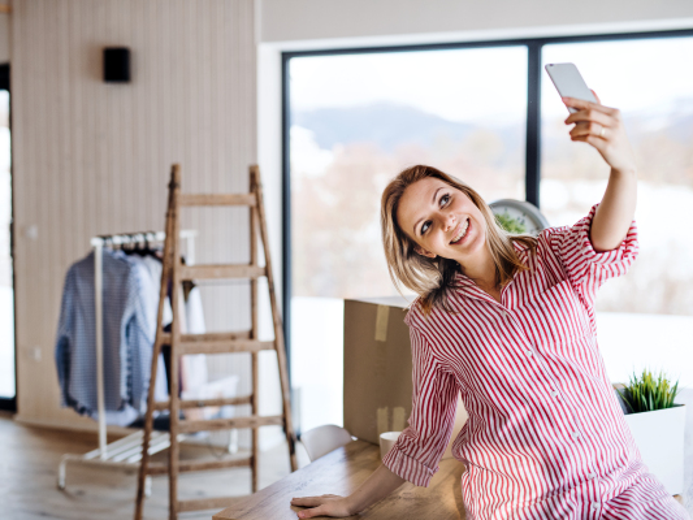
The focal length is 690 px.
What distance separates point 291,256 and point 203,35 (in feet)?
4.34

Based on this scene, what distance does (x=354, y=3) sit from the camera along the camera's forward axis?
3.56 metres

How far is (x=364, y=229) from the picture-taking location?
12.8 ft

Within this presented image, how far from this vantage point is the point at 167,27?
3911mm

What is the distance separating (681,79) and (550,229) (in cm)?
254

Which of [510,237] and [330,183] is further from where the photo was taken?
[330,183]

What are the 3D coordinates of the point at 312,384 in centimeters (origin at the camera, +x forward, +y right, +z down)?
(404, -20, 72)

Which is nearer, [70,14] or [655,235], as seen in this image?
[655,235]

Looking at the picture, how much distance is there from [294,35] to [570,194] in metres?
1.66

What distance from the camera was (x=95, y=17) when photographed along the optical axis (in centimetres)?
406

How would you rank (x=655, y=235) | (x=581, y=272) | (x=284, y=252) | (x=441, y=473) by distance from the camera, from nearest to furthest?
(x=581, y=272)
(x=441, y=473)
(x=655, y=235)
(x=284, y=252)

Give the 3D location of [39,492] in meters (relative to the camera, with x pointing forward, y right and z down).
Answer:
(3.32, -1.46, 1.10)

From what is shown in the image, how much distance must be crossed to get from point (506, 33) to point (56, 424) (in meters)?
3.48

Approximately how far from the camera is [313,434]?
1.65 meters

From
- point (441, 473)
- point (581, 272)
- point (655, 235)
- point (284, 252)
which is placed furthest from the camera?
point (284, 252)

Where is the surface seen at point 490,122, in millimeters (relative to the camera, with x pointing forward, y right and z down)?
(3623, 755, -717)

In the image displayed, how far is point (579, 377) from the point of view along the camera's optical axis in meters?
1.15

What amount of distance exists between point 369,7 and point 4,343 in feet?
10.6

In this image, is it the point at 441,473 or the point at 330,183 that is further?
the point at 330,183

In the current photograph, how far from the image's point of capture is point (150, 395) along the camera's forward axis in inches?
110

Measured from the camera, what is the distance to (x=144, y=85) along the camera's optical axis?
13.1 ft

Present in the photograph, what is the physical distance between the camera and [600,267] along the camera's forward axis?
3.65 ft

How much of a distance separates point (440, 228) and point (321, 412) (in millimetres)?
2985
